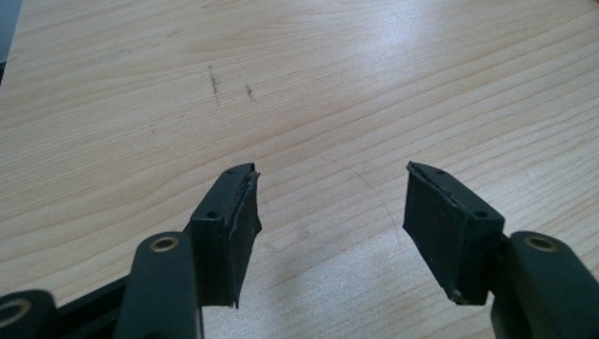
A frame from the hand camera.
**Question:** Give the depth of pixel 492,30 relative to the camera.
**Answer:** 0.205 metres from the camera.

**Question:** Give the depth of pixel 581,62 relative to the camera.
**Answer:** 0.181 metres from the camera.

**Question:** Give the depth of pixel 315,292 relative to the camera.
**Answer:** 0.129 metres from the camera.

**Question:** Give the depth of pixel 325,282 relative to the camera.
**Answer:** 0.131 metres from the camera.

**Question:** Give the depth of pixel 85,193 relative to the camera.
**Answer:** 0.170 metres from the camera.

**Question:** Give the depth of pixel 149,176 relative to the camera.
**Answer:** 0.171 metres from the camera.

